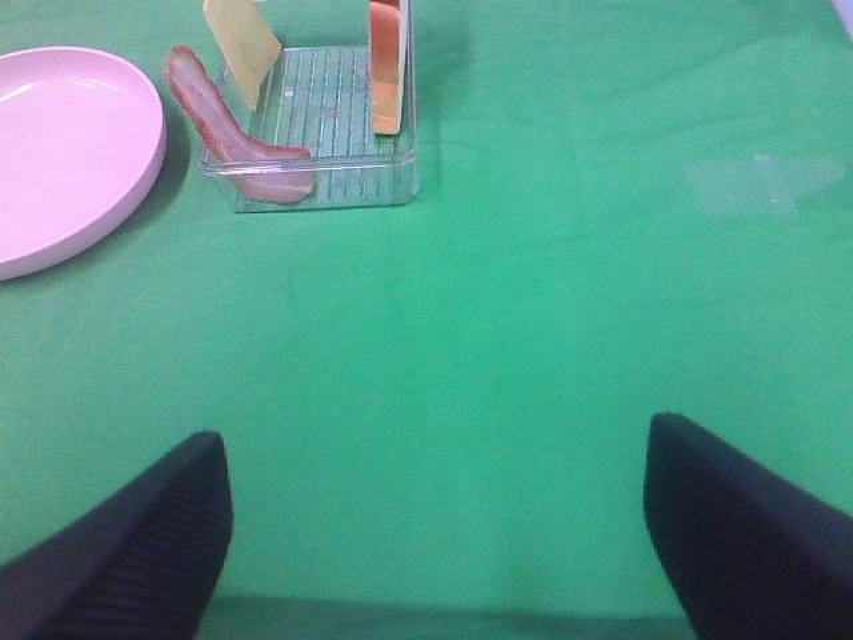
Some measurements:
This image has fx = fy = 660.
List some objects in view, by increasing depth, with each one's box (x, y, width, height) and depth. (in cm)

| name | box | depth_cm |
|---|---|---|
| pink plate | [0, 47, 165, 233] | 48.1 |
| clear plastic basket | [200, 19, 220, 193] | 49.4 |

